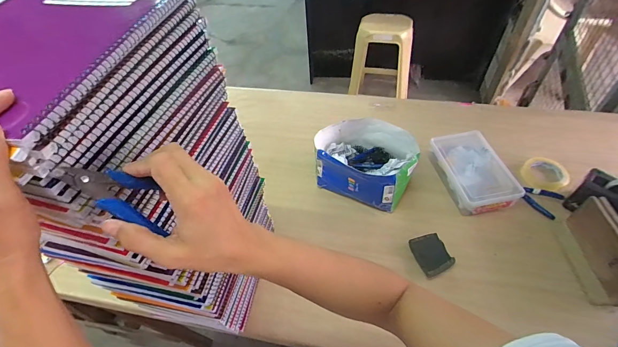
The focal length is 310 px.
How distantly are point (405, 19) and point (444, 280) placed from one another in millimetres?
2094

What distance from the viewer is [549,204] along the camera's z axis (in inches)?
34.67

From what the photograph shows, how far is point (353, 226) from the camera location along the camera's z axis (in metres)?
0.824

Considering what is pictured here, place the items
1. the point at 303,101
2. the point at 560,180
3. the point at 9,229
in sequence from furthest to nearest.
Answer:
the point at 303,101 > the point at 560,180 > the point at 9,229

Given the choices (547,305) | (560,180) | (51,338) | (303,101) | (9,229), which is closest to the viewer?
(9,229)

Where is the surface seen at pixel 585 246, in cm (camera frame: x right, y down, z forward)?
(66.6, 17.7, 75.6)

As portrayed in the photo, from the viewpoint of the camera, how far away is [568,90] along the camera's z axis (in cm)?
170.1

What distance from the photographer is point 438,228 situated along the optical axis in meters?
0.812

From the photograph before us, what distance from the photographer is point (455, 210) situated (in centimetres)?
85.9

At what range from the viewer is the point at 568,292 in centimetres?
72.3

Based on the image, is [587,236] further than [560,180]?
No

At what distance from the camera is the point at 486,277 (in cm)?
76.0

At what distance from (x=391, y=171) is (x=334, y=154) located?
6.76 inches

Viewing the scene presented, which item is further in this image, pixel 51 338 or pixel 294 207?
pixel 294 207

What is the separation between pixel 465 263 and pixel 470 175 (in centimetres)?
25.8

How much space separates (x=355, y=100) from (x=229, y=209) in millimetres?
962

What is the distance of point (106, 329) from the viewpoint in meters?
1.421

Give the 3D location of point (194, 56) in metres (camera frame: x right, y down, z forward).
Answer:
(-0.135, -0.138, 0.368)

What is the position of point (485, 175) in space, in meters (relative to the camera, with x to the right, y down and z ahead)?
(0.497, 0.005, 0.882)

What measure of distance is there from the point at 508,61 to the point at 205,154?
8.461 ft

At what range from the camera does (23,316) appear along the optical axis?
228 millimetres

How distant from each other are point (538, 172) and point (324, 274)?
3.059 ft
